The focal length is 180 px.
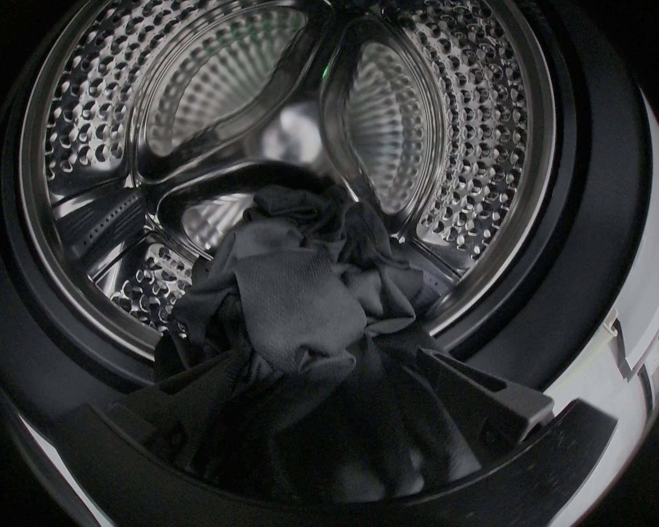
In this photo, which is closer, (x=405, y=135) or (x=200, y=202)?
(x=200, y=202)

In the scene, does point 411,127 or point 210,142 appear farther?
point 411,127

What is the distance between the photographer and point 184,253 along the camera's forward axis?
0.794 ft

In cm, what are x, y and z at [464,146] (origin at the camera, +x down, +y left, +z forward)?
(-16.9, -19.7, 18.9)

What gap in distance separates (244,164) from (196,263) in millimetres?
177

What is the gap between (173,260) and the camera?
21.6cm

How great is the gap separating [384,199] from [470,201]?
0.472 feet

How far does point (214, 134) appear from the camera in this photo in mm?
165

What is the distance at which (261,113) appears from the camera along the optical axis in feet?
0.531

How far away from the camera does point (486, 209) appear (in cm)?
17.8

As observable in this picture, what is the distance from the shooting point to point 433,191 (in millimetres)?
268

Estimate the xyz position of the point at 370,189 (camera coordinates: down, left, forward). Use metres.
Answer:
(-0.114, -0.066, 0.261)

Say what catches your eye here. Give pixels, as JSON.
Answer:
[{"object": "dark clothes", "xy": [301, 301]}, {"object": "steel drum", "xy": [89, 104]}]

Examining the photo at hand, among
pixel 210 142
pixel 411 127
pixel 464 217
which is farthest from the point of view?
pixel 411 127

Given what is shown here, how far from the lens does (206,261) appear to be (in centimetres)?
25.9

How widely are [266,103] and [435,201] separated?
288 mm

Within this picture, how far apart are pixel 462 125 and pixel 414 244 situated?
206 millimetres

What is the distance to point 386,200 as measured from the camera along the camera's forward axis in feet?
1.000
